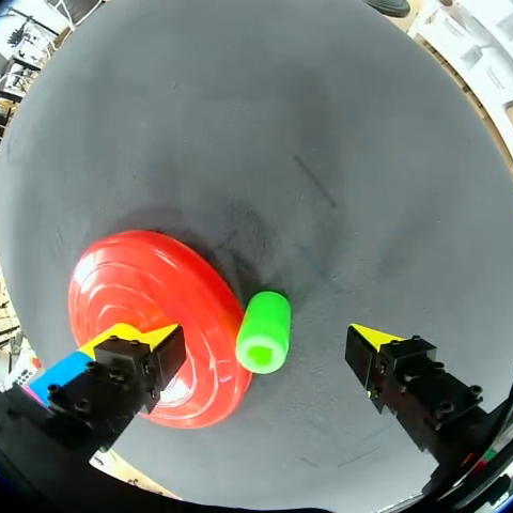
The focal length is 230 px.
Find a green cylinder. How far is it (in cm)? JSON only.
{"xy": [263, 332], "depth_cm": 9.2}
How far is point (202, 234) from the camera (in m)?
0.139
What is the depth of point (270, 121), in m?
0.127
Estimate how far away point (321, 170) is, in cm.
12.8
